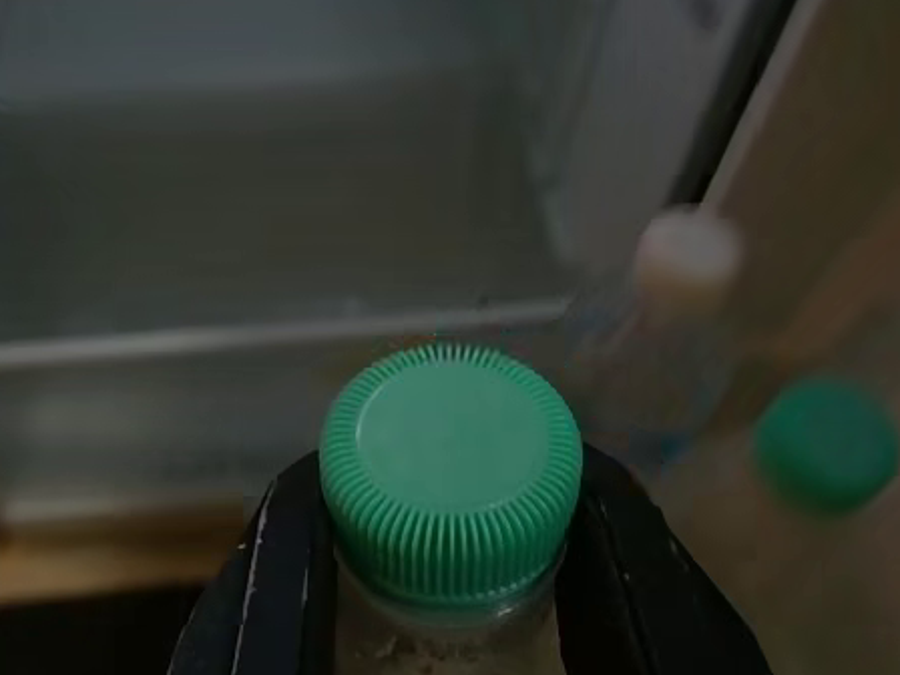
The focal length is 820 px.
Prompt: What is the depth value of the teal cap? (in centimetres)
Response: Estimated at 8.4 centimeters.

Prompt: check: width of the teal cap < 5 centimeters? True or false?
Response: true

